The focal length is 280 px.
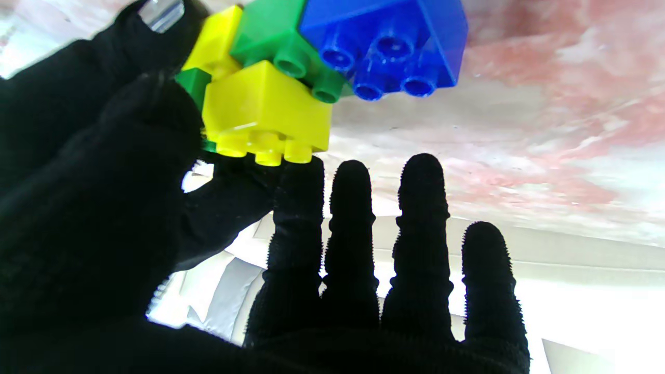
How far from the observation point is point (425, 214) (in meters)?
0.13

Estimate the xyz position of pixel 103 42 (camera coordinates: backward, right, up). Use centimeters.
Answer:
(-9.5, -7.9, 5.0)

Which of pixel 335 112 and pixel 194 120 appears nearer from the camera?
pixel 194 120

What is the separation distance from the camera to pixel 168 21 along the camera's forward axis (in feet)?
0.32

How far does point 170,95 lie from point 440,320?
0.398 ft

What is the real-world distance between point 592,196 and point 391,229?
299mm

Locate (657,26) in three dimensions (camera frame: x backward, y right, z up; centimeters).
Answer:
(-7.0, 8.2, 4.2)

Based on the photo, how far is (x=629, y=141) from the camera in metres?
0.12

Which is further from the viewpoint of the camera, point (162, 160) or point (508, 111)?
point (508, 111)

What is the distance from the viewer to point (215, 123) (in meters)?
0.09

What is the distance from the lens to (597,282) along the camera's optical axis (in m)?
0.31

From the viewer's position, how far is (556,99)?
10.8 centimetres

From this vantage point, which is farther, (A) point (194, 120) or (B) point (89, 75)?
(B) point (89, 75)

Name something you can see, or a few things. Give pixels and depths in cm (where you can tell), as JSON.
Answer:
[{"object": "yellow brick", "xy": [265, 109], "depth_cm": 8.3}, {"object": "blue brick", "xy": [389, 42]}, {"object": "green brick", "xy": [275, 39], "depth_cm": 7.9}]

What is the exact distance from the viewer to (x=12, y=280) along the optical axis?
0.04 m

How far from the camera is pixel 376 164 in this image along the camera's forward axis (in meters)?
0.25

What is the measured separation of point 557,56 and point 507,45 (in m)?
0.02
